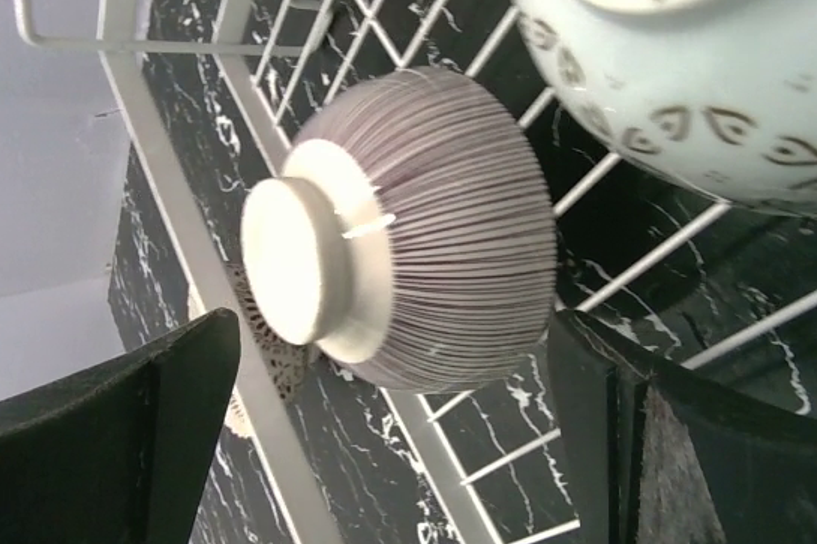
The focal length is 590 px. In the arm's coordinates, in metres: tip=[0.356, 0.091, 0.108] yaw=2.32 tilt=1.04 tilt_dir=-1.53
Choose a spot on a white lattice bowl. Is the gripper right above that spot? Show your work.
White lattice bowl: at (715, 30)
Going straight down, the gripper lands at: (441, 306)
Error right in the image ≈ 0.072 m
Error up in the image ≈ 0.066 m
Image right, in the arm's axes = (cos(yaw), sin(yaw)) = (cos(2.32), sin(2.32)) = (-0.681, 0.732)
Image up, in the arm's axes = (-sin(yaw), cos(yaw)) = (-0.732, -0.681)
Move = error right × image right + error up × image up = 0.072 × (-0.681, 0.732) + 0.066 × (-0.732, -0.681) = (-0.097, 0.008) m
Goal = tip + move = (0.356, 0.091) + (-0.097, 0.008) = (0.259, 0.099) m
Distance to move = √((-0.097)² + 0.008²) = 0.097 m
Lined up (within 0.02 m)? 0.097 ≥ 0.02, so no
